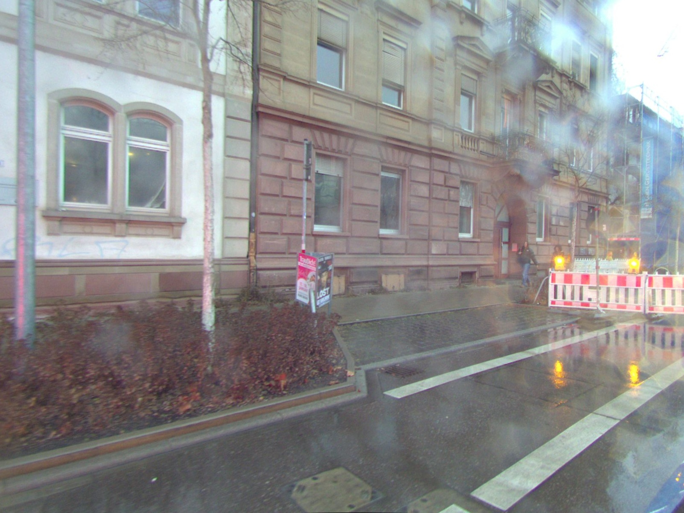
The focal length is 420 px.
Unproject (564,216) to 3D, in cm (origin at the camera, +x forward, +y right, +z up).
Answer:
(1901, 1019, 177)

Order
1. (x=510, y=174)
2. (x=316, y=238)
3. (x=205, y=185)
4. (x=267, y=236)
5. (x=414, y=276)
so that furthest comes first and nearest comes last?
(x=510, y=174) > (x=414, y=276) > (x=316, y=238) > (x=267, y=236) > (x=205, y=185)

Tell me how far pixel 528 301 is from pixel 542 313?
141 cm

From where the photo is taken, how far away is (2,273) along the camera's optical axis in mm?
7014

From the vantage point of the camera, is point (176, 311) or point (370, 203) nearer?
point (176, 311)

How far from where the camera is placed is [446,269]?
13.8m

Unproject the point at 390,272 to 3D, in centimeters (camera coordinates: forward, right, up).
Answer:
(1240, 144, -45)

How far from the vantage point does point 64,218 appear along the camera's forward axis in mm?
7573

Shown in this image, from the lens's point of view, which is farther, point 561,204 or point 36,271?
point 561,204

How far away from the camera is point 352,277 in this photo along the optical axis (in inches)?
450

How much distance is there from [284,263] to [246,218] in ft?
4.49

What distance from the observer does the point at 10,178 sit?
23.5 ft

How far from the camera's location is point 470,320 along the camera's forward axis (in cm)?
886

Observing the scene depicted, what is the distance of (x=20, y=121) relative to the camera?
23.6 ft

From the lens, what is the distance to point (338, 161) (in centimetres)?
1137

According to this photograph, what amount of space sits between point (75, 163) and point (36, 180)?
707 mm

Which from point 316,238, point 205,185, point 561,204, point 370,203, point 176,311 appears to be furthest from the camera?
point 561,204

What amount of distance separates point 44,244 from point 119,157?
1.95 meters

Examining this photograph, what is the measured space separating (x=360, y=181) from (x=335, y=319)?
475 cm

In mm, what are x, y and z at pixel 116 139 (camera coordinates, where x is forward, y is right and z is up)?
(8058, -4200, 2099)

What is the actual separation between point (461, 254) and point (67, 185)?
11.2m

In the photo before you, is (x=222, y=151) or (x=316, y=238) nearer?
(x=222, y=151)

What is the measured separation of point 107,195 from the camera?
26.8 feet
